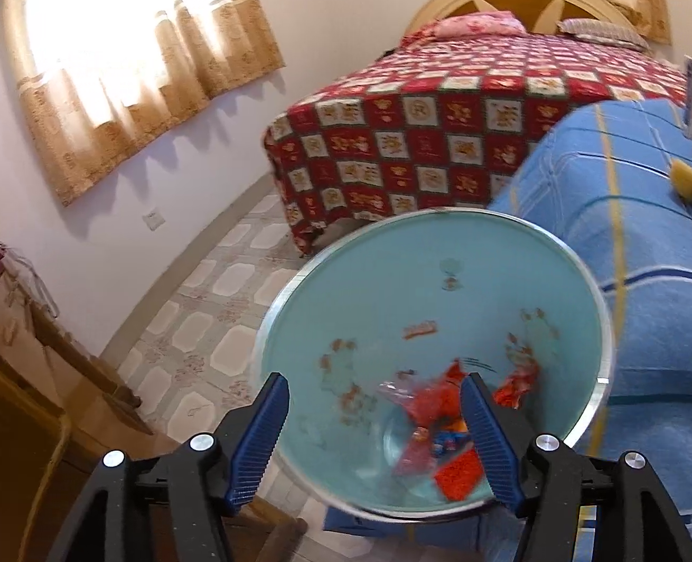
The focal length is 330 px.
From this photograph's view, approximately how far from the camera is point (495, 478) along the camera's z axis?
68mm

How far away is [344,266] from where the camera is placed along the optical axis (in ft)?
0.86

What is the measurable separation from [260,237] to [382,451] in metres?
1.40

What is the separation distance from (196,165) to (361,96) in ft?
3.77

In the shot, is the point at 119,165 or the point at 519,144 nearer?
the point at 519,144

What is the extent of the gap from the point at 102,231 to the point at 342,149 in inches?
43.89

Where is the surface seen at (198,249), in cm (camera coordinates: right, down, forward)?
(-78.8, -17.6, 161.6)

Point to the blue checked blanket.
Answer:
[690,351]

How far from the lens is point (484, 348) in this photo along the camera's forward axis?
1.057 feet

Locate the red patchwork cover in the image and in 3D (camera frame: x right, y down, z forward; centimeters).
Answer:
(458, 124), at (25.2, -36.7, 66.3)

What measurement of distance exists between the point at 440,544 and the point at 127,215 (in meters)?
1.60

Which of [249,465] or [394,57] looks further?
[394,57]

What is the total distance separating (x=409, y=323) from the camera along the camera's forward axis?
326mm

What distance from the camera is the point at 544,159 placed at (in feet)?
0.96

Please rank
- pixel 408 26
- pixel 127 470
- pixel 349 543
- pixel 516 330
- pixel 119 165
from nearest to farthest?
pixel 127 470
pixel 516 330
pixel 349 543
pixel 119 165
pixel 408 26

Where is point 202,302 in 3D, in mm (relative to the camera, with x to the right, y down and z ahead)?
(-642, 88, 1356)

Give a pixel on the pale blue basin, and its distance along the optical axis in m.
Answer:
(373, 319), 0.306 m

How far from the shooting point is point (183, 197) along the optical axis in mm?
1494

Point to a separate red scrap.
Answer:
(519, 385)

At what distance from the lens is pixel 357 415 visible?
0.30 m

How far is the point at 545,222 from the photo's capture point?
10.83 inches
